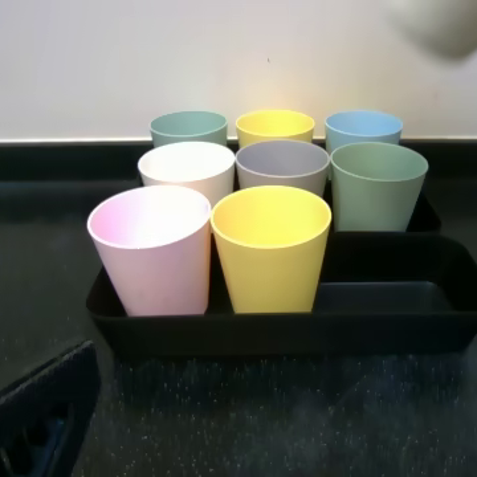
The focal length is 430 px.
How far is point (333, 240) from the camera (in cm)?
32.6
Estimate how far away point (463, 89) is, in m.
0.46
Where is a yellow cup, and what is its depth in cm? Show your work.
Position in the image: (269, 217)
Endpoints: (270, 186), (270, 312)
Size in the image = 312 - 186 = 126 px
True size ≈ 8.6 cm
Depth = focal length * true size / size in the image = 430 * 8.6 / 126 = 29.3 cm
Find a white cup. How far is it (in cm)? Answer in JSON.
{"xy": [190, 164], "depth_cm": 35.3}
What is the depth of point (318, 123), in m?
0.48
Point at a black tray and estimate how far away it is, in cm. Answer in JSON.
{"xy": [404, 300], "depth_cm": 33.2}
